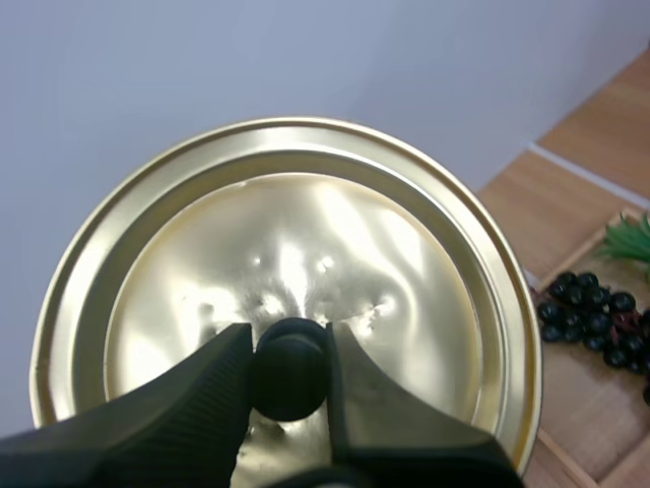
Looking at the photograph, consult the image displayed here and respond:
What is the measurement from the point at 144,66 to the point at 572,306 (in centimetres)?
45.6

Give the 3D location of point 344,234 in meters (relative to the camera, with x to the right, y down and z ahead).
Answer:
(0.006, -0.002, 0.161)

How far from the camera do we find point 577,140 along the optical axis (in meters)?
0.578

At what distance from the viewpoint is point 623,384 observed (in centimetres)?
38.6

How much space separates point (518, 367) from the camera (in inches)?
5.58

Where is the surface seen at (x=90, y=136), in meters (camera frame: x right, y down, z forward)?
(-0.138, -0.058, 0.226)

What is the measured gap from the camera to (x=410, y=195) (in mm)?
159

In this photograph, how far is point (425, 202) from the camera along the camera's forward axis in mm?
157

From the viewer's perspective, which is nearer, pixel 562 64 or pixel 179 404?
pixel 179 404

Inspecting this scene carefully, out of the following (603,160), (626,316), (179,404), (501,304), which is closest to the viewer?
(179,404)

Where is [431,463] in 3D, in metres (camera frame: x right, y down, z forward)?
(0.013, 0.028, 0.049)

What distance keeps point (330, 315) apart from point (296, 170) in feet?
0.199

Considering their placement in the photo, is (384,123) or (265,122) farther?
(384,123)

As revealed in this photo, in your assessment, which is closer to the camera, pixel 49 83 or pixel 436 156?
pixel 49 83

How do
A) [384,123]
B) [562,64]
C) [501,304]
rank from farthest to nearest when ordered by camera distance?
[562,64] → [384,123] → [501,304]

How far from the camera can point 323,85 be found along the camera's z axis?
0.294m

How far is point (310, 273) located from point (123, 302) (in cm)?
7.5

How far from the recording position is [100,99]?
218mm

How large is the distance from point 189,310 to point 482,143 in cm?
40.9

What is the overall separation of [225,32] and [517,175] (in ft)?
1.578

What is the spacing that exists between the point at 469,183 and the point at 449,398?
0.393 m

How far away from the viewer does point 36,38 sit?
18.9 centimetres

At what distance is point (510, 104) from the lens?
0.445 meters
